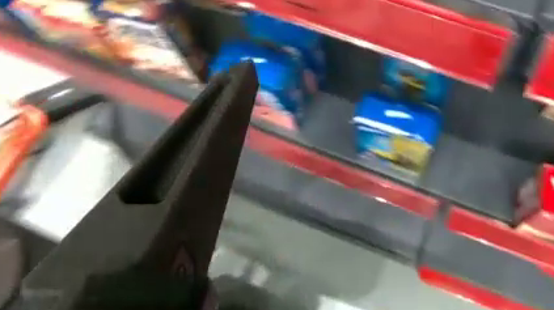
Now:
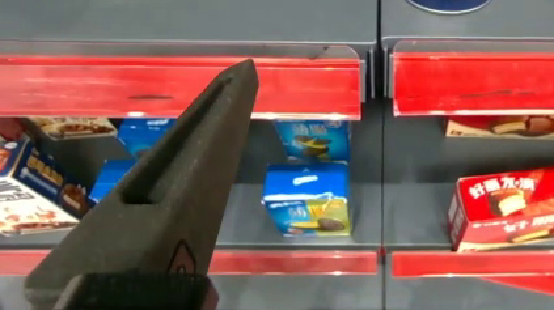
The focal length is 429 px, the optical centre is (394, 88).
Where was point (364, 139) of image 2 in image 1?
[465, 93]
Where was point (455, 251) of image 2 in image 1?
[513, 228]
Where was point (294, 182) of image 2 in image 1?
[386, 113]
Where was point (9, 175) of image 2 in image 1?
[157, 26]
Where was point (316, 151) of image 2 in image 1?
[411, 88]
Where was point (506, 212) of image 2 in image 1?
out of view
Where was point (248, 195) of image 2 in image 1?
[340, 109]
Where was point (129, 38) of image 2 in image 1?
out of view
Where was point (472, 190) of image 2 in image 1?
out of view
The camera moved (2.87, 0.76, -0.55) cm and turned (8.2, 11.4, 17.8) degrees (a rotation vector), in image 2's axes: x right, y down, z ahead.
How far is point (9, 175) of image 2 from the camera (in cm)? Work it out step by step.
In image 1: (157, 26)
Lens distortion: small
Without the rotation = (157, 26) rotated by (-8.2, -11.4, -17.8) degrees = (31, 184)
Disparity in x = 31 − 9 = 22 px
Pixels from centre = 31 − 394 = -363 px
Depth = (focal length × move right − pixels from centre × move ahead) ÷ disparity = (429 × 2.87 − (-363) × (-0.55)) ÷ 22 = (1231.23 − 199.65) ÷ 22 = 1031.58 ÷ 22 = 46.9 cm
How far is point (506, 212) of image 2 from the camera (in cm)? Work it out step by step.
In image 1: out of view, so can't triangulate
Estimated depth ≈ 48.7 cm
